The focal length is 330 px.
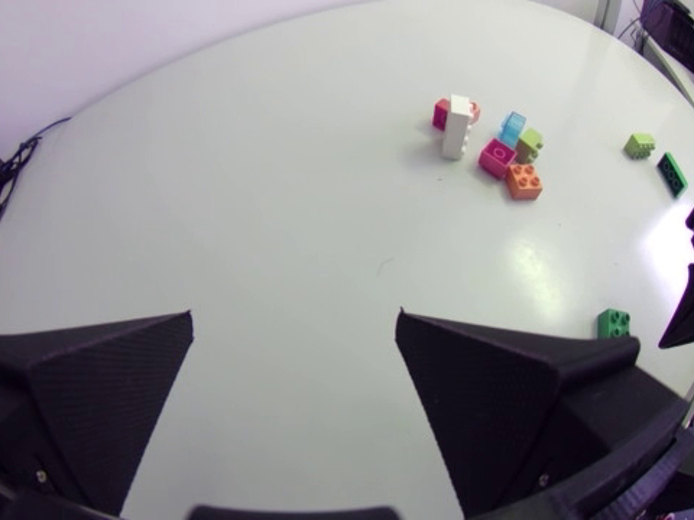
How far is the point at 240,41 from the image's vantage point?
0.50 meters

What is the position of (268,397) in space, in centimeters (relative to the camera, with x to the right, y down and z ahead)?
(-5.8, 10.9, 23.7)

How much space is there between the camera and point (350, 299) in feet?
0.89

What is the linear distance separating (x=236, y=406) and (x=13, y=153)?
0.79 metres

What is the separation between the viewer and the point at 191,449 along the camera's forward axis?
0.21 meters

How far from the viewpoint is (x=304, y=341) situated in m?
0.26

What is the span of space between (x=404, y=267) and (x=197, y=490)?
0.26m

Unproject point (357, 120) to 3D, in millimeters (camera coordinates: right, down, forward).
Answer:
(17, -164, 366)

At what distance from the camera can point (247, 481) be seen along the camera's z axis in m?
0.21

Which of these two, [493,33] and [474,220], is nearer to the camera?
[474,220]

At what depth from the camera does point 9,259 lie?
309 mm

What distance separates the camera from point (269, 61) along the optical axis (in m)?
0.45

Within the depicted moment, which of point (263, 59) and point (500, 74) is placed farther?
point (263, 59)

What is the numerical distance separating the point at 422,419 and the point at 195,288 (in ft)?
0.75

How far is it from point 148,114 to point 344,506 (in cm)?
56.9

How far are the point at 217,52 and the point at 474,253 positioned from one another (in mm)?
554

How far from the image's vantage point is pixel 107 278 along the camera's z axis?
0.29 meters

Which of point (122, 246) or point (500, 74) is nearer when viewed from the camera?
point (122, 246)

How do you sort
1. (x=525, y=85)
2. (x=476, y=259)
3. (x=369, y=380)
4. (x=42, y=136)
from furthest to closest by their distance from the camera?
(x=42, y=136), (x=525, y=85), (x=476, y=259), (x=369, y=380)

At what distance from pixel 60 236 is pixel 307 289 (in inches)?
14.17

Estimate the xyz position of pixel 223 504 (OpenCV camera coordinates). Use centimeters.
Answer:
(-8.6, 19.9, 19.5)

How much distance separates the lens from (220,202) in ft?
1.06

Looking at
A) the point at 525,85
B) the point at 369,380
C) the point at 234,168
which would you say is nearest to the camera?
the point at 369,380
